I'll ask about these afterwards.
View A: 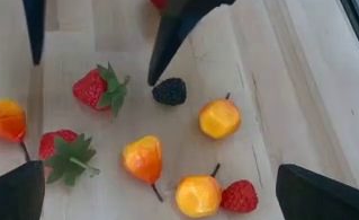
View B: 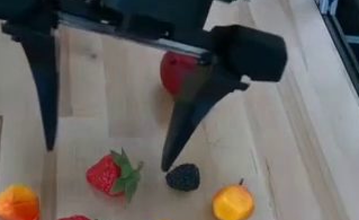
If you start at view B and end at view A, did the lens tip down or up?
Down.
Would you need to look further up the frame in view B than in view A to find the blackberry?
No.
